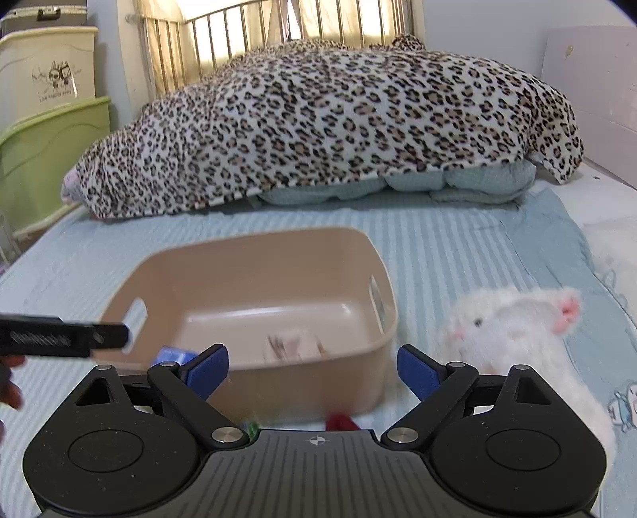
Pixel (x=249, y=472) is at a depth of 4.6 cm.
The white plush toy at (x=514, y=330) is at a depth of 17.9 cm.
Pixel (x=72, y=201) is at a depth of 77.9 cm.
